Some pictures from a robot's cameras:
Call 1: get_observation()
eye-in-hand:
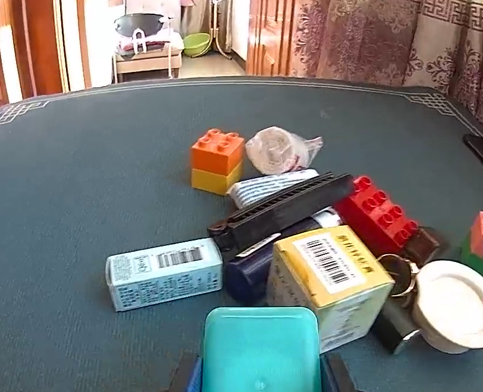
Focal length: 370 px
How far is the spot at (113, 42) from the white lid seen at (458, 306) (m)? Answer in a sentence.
A straight line from the spot at (113, 42) to the white lid seen at (458, 306) would be 3.23 meters long.

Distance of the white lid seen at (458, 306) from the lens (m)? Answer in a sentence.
The estimated depth of the white lid seen at (458, 306) from the camera is 0.19 meters.

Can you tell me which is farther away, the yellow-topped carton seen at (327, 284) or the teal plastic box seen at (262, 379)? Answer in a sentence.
Comparing the yellow-topped carton seen at (327, 284) with the teal plastic box seen at (262, 379), the object at greater depth is the yellow-topped carton.

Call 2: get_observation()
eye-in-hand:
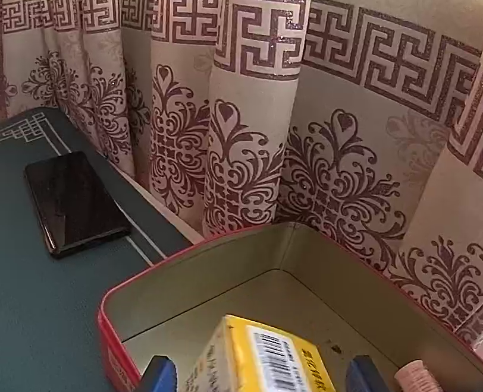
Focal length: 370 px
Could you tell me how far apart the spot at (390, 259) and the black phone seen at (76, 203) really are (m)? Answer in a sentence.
Going straight from the spot at (390, 259) to the black phone seen at (76, 203) covers 0.29 meters.

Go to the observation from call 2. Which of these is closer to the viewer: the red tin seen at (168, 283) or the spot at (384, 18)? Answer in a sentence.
Comparing how far the red tin seen at (168, 283) and the spot at (384, 18) are from the camera, the nearer is the spot at (384, 18).

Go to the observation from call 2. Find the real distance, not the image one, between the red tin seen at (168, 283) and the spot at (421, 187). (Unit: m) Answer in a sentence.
The red tin seen at (168, 283) and the spot at (421, 187) are 0.17 meters apart.

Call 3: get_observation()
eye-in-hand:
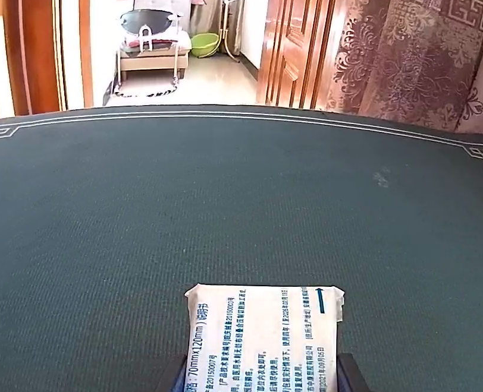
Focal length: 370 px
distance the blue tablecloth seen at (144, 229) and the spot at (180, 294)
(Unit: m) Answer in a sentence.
distance from the blue tablecloth seen at (144, 229) to the spot at (180, 294) is roughly 0.06 meters

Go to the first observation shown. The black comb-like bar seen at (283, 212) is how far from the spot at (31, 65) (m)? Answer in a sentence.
In the real scene, the spot at (31, 65) and the black comb-like bar seen at (283, 212) are separated by 1.39 meters, point to point.

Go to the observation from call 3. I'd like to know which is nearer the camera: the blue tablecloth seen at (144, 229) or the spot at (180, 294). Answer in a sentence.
Between the blue tablecloth seen at (144, 229) and the spot at (180, 294), the lens is nearest to the spot at (180, 294).

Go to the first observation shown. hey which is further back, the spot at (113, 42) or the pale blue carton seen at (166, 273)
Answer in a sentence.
Of the spot at (113, 42) and the pale blue carton seen at (166, 273), the more remote from the camera is the spot at (113, 42).

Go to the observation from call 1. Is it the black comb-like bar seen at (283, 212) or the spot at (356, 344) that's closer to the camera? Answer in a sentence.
Looking at the black comb-like bar seen at (283, 212) and the spot at (356, 344), the camera sits closer to the spot at (356, 344).

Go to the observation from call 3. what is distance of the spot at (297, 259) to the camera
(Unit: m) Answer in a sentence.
The distance from the camera to the spot at (297, 259) is 0.23 meters.

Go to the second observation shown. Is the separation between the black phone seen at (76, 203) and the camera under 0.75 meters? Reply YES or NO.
YES

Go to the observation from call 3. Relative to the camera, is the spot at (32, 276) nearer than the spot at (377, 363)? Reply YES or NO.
NO

